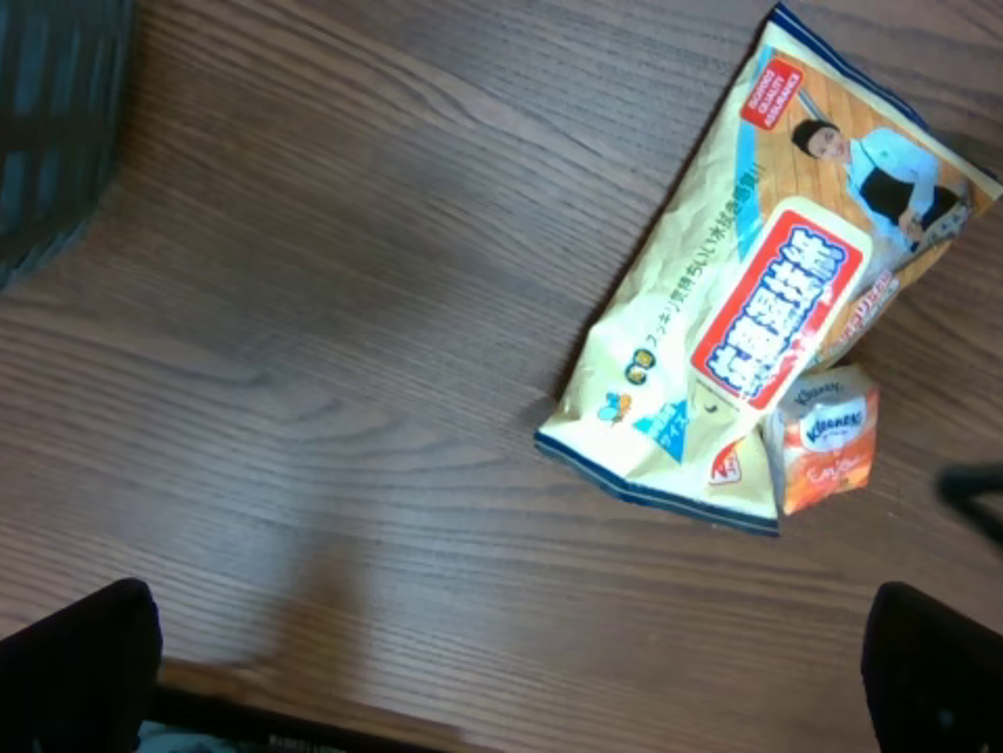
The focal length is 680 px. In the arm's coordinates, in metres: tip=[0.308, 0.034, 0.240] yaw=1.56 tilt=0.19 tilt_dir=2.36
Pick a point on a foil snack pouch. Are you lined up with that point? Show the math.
Foil snack pouch: at (826, 199)
Where the gripper would land: (434, 285)
Gap right in the image ≈ 0.186 m
Gap up in the image ≈ 0.043 m
Image right, in the arm's axes = (cos(yaw), sin(yaw)) = (cos(1.56), sin(1.56)) = (0.011, 1.000)
Image up, in the arm's axes = (-sin(yaw), cos(yaw)) = (-1.000, 0.011)
Move = gap right × image right + gap up × image up = 0.186 × (0.011, 1.000) + 0.043 × (-1.000, 0.011) = (-0.041, 0.186) m
Target = tip + move = (0.308, 0.034) + (-0.041, 0.186) = (0.267, 0.220) m
Length of the move = √((-0.041)² + 0.186²) = 0.190 m
Lined up (within 0.02 m)? 0.190 ≥ 0.02, so no
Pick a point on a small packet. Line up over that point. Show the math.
Small packet: at (822, 421)
Where the gripper would land: (434, 285)
Gap right in the image ≈ 0.191 m
Gap up in the image ≈ -0.064 m
Image right, in the arm's axes = (cos(yaw), sin(yaw)) = (cos(1.56), sin(1.56)) = (0.011, 1.000)
Image up, in the arm's axes = (-sin(yaw), cos(yaw)) = (-1.000, 0.011)
Move = gap right × image right + gap up × image up = 0.191 × (0.011, 1.000) + (-0.064) × (-1.000, 0.011) = (0.066, 0.190) m
Target = tip + move = (0.308, 0.034) + (0.066, 0.190) = (0.374, 0.224) m
Length of the move = √(0.066² + 0.190²) = 0.201 m
Lined up before the move (within 0.02 m)? 0.201 ≥ 0.02, so no
